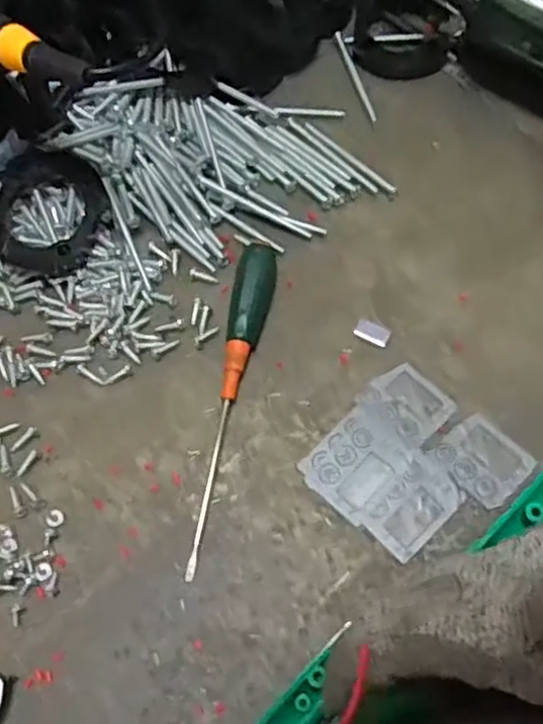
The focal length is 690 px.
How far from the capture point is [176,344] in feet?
1.028

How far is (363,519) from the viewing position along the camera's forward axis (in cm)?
27.9

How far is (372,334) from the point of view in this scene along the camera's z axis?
31.3 centimetres

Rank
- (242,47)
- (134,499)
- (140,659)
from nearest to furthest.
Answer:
(140,659)
(134,499)
(242,47)

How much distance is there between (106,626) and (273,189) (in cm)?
21.4

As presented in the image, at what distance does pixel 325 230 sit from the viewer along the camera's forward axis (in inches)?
13.21

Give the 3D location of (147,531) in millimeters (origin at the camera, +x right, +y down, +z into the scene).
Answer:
(-51, 69, 280)

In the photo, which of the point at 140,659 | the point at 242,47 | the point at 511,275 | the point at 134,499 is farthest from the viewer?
the point at 242,47

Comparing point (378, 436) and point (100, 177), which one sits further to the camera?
point (100, 177)

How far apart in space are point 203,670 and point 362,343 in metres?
0.152

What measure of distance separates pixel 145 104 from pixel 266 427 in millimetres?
176

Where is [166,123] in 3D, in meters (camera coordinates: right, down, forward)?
(-0.053, -0.119, 0.348)

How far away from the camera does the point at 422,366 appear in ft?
1.005

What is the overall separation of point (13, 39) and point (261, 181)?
129mm

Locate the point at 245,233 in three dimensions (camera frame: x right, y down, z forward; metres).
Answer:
(-0.013, -0.062, 0.336)

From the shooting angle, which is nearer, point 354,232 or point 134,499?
point 134,499

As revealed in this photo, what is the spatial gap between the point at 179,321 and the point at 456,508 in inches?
5.71

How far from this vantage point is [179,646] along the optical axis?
0.861ft

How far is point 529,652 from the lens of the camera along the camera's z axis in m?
0.171

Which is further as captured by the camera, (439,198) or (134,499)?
(439,198)

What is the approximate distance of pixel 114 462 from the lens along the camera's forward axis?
293 mm

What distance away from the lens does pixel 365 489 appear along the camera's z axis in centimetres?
28.3

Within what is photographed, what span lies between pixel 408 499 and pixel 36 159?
0.750ft
